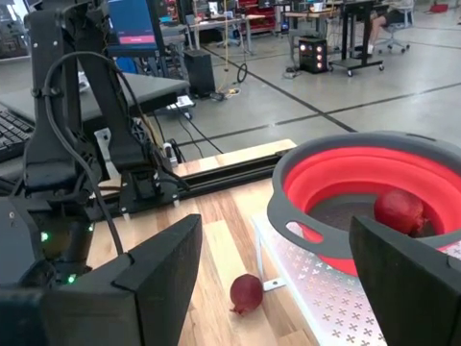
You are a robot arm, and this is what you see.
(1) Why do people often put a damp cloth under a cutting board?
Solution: It keeps the board from sliding around while they chop.
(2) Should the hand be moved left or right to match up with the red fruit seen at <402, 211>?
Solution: right
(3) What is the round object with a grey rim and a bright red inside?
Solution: It is a bowl-like container, which looks like a collapsible colander or basin.
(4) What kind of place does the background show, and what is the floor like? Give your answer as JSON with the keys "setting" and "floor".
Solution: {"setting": "workshop or lab with desks and equipment", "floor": "smooth grey floor with dark lines"}
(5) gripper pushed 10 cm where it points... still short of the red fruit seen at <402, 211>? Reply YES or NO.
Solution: YES.
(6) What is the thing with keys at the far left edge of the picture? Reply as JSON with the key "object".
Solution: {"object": "keyboard"}
